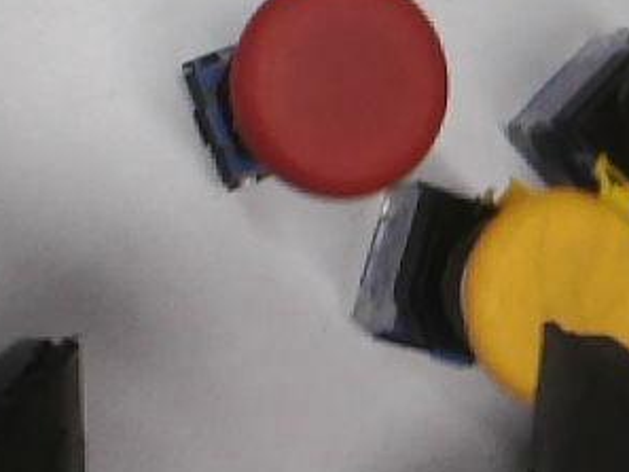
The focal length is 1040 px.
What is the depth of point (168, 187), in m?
0.244
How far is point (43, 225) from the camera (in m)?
0.237
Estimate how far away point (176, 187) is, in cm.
24.5
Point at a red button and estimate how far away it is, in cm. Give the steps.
Location: (339, 60)
Edges: (231, 84), (445, 84)
Size in pixels = 445 − 231 = 214 px
Physical size ≈ 3.7 cm
Distance from the camera = focal length × physical size ÷ size in pixels = 1040 × 3.7 ÷ 214 = 18.0 cm
